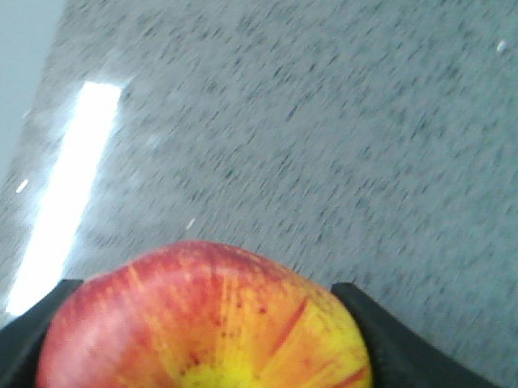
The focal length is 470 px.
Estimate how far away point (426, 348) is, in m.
0.085
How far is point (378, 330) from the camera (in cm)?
8.9
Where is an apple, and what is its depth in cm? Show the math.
Location: (203, 342)
Edge pixels: (44, 342), (363, 342)
Size in pixels = 363 − 44 = 319 px
Real size ≈ 5.8 cm
Depth = focal length × real size ÷ size in pixels = 470 × 5.8 ÷ 319 = 8.5 cm
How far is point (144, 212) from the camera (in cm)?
25.3
